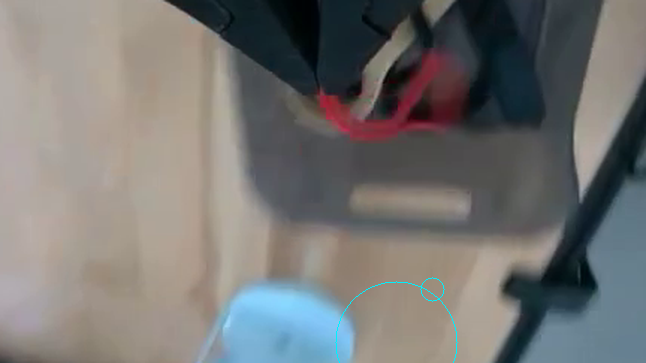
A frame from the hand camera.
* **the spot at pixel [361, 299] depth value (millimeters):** 359
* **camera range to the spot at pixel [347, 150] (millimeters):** 261
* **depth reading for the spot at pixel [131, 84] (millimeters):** 291
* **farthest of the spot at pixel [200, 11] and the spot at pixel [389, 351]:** spot at pixel [389, 351]
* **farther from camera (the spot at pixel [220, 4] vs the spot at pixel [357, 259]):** spot at pixel [357, 259]
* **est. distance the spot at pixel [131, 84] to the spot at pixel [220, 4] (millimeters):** 248
